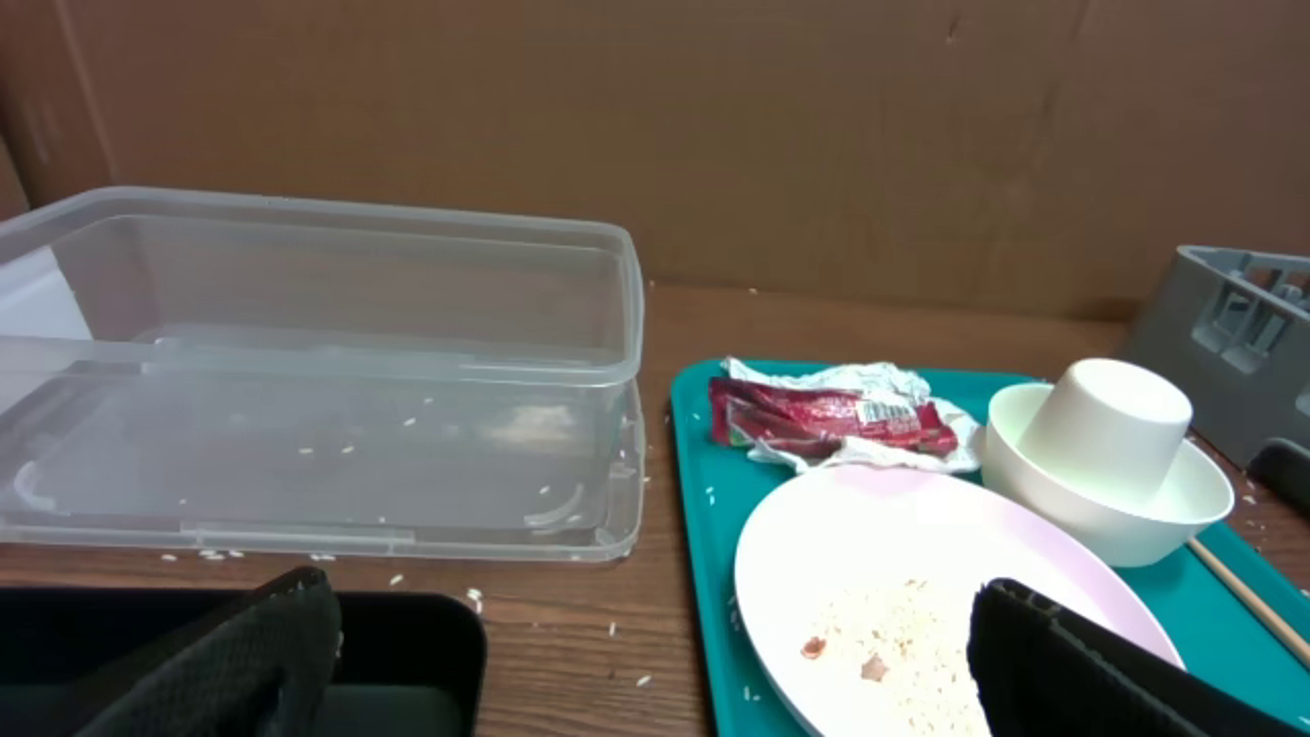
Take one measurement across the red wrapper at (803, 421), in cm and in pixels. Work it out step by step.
Actual span: about 13.4 cm
Edges: (714, 412), (956, 438)
Apparent span = sqrt((956 - 714)^2 + (438 - 412)^2) = 243 px
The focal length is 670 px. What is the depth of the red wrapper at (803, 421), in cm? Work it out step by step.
Depth = focal length * actual span / apparent span = 670 * 13.4 / 243 = 36.9 cm
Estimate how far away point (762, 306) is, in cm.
59.2
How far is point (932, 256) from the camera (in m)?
0.61
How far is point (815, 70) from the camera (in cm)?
52.8
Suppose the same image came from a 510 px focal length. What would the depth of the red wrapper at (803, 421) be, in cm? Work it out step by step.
Depth = focal length * actual span / apparent span = 510 * 13.4 / 243 = 28.1 cm
